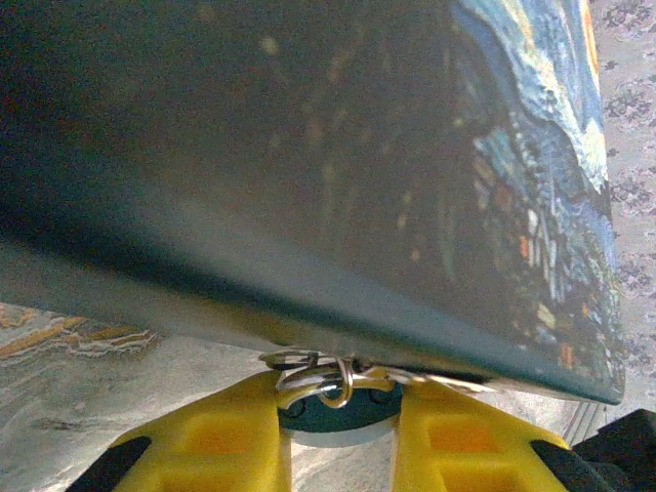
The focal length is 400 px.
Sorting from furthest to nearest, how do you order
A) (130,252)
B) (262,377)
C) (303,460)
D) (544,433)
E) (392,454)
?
(392,454) → (303,460) → (262,377) → (544,433) → (130,252)

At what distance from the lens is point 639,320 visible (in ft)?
1.847

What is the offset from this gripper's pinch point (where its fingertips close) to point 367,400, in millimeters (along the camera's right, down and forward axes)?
(6, -3, -9)

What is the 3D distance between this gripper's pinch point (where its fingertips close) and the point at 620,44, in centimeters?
65.0

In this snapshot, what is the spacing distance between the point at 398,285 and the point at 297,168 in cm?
1.8

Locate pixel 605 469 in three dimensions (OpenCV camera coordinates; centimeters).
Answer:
(10.3, 8.5, 15.1)

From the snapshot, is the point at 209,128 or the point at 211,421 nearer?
the point at 209,128

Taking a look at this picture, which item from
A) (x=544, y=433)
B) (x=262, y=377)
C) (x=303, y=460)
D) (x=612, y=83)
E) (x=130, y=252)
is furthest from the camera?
(x=612, y=83)

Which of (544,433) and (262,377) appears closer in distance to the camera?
(544,433)

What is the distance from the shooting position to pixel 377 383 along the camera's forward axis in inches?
3.16

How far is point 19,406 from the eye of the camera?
0.084 metres

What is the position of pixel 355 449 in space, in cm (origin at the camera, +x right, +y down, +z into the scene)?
(0.9, 8.5, 16.7)

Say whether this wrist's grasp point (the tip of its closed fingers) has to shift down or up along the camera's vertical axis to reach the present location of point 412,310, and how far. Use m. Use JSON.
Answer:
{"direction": "up", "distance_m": 0.027}

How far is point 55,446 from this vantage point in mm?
89

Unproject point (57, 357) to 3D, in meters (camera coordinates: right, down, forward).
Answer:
(-0.062, 0.025, 0.089)

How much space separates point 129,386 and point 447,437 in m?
0.078

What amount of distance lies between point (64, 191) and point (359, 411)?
7.0 centimetres

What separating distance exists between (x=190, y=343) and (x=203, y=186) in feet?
0.298

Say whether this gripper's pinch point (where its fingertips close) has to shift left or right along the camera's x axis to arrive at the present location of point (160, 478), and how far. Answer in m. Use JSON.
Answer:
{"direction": "left", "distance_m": 0.026}

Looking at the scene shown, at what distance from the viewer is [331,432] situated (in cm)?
7.9

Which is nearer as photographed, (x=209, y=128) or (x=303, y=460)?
(x=209, y=128)

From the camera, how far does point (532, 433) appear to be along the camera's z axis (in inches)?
2.52

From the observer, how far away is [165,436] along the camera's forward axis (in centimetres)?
6.4

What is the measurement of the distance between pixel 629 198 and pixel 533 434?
0.621 meters

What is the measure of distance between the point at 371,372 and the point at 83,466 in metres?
0.073

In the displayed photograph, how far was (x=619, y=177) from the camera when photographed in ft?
1.806

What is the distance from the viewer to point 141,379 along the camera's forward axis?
0.337ft
